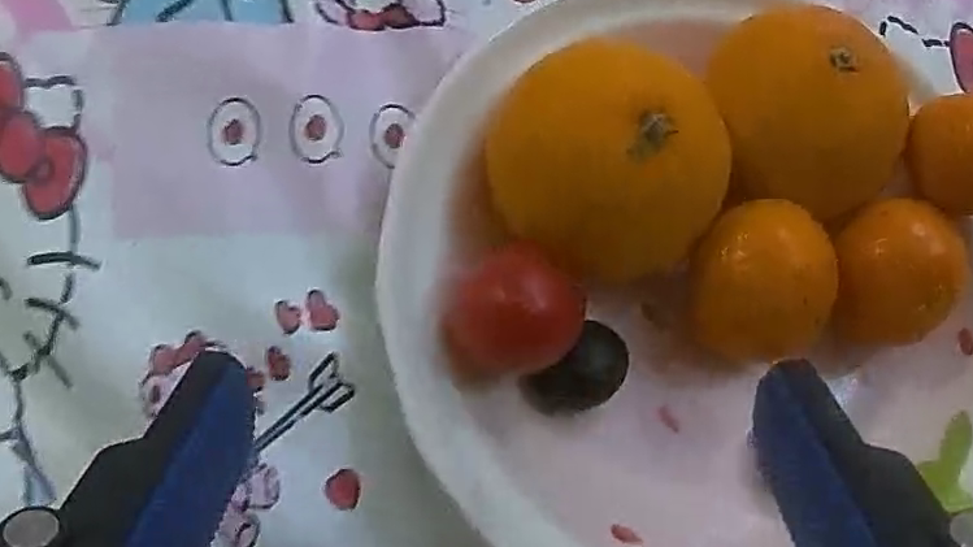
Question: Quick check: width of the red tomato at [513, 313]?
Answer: around 32 mm

